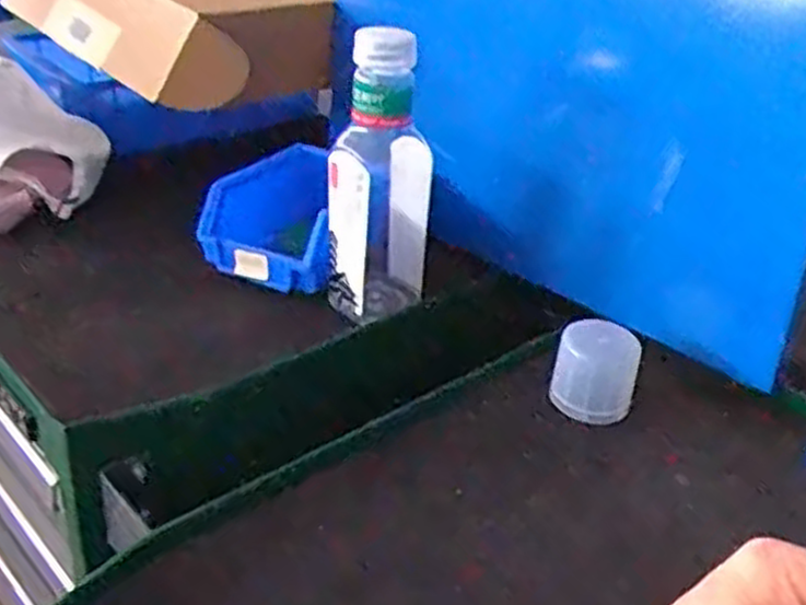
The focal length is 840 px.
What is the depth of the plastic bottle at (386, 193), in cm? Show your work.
Edge pixels: (380, 26), (380, 319)
True size ≈ 20.5 cm
Size in pixels = 319 - 26 = 293 px
Distance = focal length · true size / size in pixels = 840 · 20.5 / 293 = 58.8 cm
